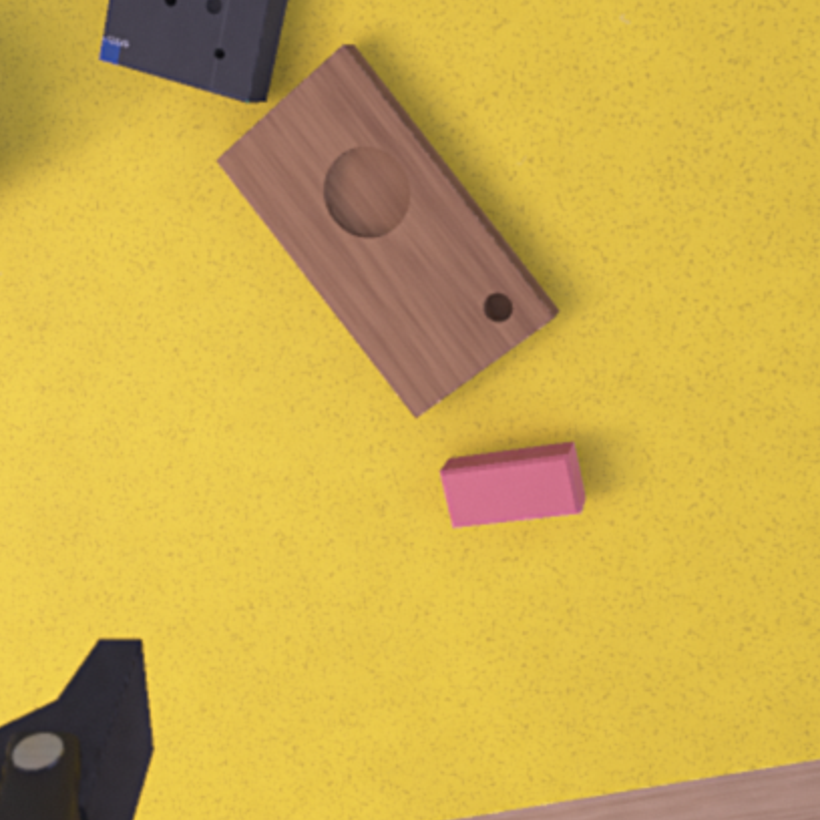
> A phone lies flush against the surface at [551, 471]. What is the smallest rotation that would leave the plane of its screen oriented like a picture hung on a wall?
88°
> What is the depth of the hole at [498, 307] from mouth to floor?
0.3 in
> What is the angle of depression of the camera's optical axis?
66°
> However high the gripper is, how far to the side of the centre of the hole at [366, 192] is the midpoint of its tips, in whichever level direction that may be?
4.2 in
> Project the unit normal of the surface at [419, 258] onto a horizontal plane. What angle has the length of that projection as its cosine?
90°
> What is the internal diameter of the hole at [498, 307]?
0.4 in
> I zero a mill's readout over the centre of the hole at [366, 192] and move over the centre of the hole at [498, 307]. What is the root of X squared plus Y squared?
2.5 in
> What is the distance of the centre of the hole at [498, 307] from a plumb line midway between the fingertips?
2.2 in
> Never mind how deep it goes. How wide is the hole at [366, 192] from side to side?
1.3 in
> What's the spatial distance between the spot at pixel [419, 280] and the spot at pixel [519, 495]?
3.5 in
